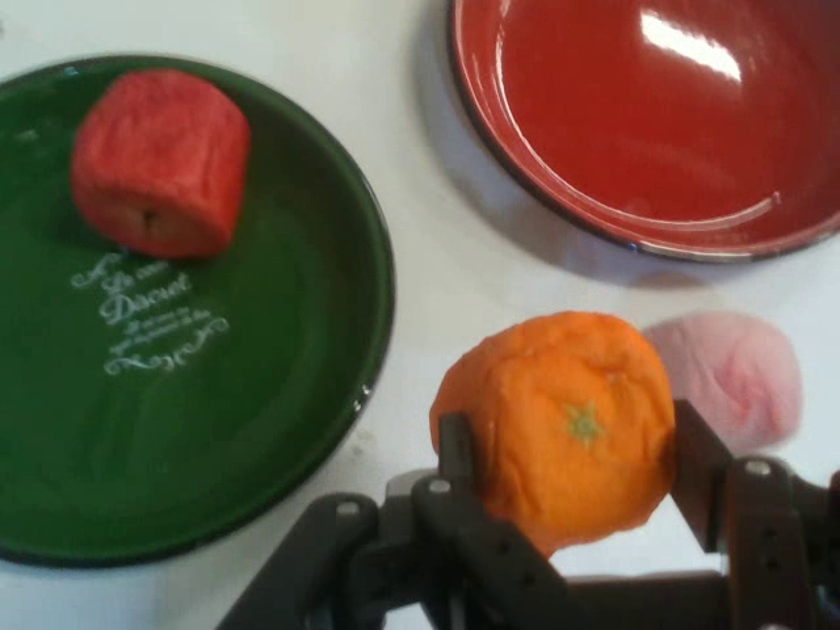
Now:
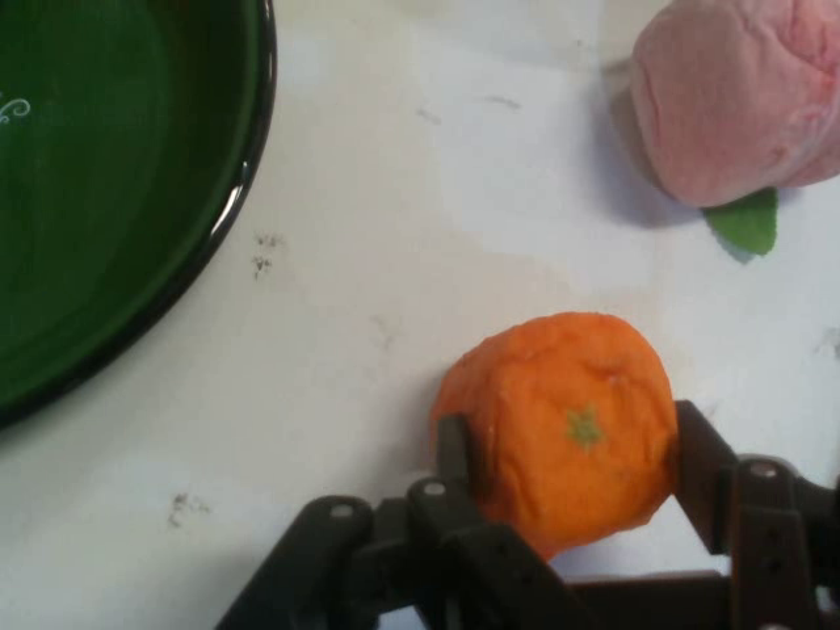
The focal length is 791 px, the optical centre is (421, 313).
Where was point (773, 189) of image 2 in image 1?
hidden
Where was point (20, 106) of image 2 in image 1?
[220, 324]
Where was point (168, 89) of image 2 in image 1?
[317, 325]
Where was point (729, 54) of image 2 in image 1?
[683, 380]
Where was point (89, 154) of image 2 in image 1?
[260, 363]
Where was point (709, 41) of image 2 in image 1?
[673, 367]
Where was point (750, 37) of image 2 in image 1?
[697, 374]
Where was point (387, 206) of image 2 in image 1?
hidden
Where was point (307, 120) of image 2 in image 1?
[403, 355]
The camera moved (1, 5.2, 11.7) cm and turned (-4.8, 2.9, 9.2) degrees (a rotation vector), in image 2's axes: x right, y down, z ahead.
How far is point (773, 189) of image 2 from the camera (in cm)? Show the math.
Same point in image 1: hidden, so can't triangulate
Depth ~ 26.3 cm
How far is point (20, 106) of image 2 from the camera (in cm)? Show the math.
Same point in image 1: (220, 324)
Lens distortion: small
Without the rotation = (220, 324) rotated by (4.8, -2.9, -9.2) degrees = (176, 293)
Disparity in y = 293 - 106 = 187 px
Pixels from centre = 293 - 313 = -20 px
Depth = (focal length * move down - pixels from centre * move ahead) / disparity = (791 * 5.2 - (-20) * 11.7) / 187 = (4113.2 - (-234)) / 187 = 4347.2 / 187 = 23.2 cm
